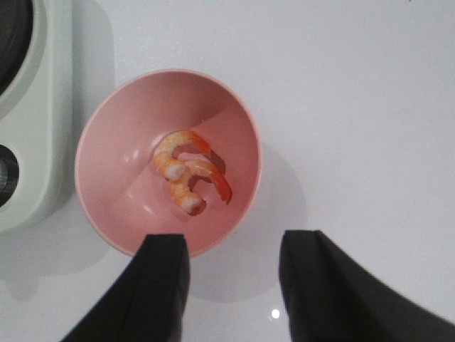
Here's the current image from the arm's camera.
would the gripper's fingertips end up short of the shrimp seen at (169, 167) after going 7 cm forward?
A. No
B. Yes
-> B
Quick one: left or right to line the gripper up with the pink bowl seen at (125, 199)?
A. left
B. right
-> A
In this photo, is the gripper on the left or the right side of the shrimp?
A. left
B. right
-> B
Would the fingertips undershoot the pink bowl seen at (125, 199) if the gripper advanced 10 cm?
A. No
B. Yes
-> B
